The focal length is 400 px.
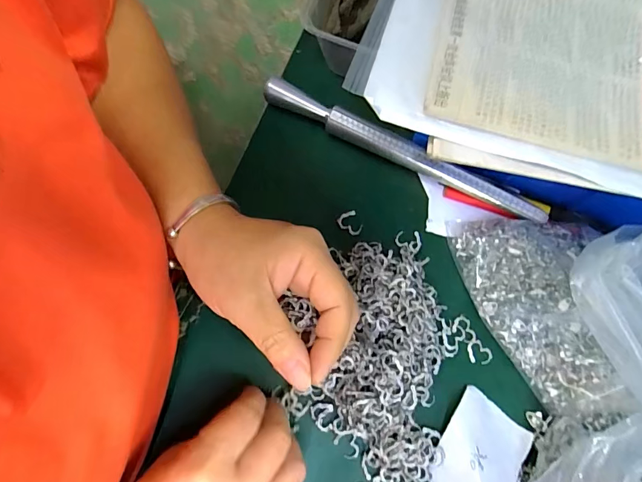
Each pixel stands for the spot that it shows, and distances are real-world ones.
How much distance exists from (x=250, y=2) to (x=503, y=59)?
132.8 centimetres

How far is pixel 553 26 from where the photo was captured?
25.1cm

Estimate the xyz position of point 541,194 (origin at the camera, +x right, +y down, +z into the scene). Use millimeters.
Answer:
(170, -36, 308)

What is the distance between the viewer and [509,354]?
11.26 inches

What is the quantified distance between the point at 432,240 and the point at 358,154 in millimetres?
92

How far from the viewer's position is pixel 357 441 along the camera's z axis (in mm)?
271

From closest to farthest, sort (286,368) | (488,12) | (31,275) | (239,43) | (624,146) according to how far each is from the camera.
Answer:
1. (31,275)
2. (286,368)
3. (624,146)
4. (488,12)
5. (239,43)

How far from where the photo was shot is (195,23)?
4.063 feet

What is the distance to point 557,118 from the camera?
230mm

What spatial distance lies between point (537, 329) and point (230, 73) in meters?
1.19

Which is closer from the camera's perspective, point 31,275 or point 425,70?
point 31,275

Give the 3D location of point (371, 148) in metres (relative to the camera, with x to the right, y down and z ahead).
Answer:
(0.040, -0.074, 0.319)

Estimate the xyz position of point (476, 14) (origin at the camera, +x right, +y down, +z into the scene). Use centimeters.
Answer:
(9.8, -14.2, 25.0)

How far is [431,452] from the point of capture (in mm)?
265

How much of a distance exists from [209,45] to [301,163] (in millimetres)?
1116

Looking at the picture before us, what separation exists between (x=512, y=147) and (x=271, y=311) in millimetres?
164

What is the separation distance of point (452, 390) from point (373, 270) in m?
0.10

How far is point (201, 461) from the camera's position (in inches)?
7.75

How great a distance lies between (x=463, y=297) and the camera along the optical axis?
298 millimetres

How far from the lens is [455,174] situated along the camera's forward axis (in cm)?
30.4

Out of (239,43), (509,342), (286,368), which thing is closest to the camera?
(286,368)

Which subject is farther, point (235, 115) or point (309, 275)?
point (235, 115)

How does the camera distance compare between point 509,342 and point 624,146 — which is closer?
point 624,146
